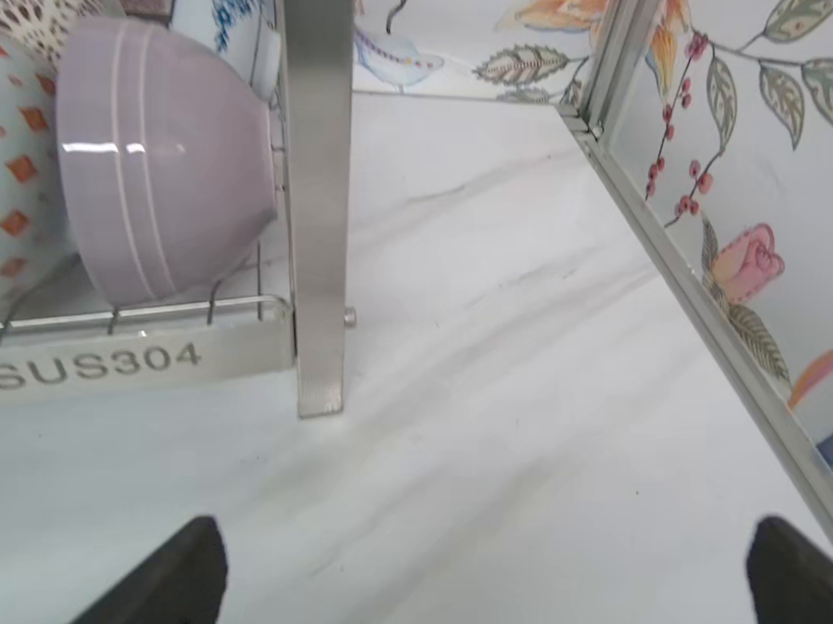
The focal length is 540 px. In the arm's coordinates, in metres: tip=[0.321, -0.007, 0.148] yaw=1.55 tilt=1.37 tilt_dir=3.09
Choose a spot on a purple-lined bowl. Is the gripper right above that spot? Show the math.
Purple-lined bowl: at (159, 116)
Going straight down, the gripper lands: below the image
Error right in the image ≈ -0.118 m
Error up in the image ≈ 0.142 m
Image right, in the arm's axes = (cos(yaw), sin(yaw)) = (cos(1.55), sin(1.55)) = (0.021, 1.000)
Image up, in the arm's axes = (-sin(yaw), cos(yaw)) = (-1.000, 0.021)
Move = error right × image right + error up × image up = -0.118 × (0.021, 1.000) + 0.142 × (-1.000, 0.021) = (-0.144, -0.115) m
Goal = tip + move = (0.321, -0.007) + (-0.144, -0.115) = (0.177, -0.122) m
Length of the move = √((-0.144)² + (-0.115)²) = 0.184 m
Lined up (within 0.02 m)? 0.184 ≥ 0.02, so no
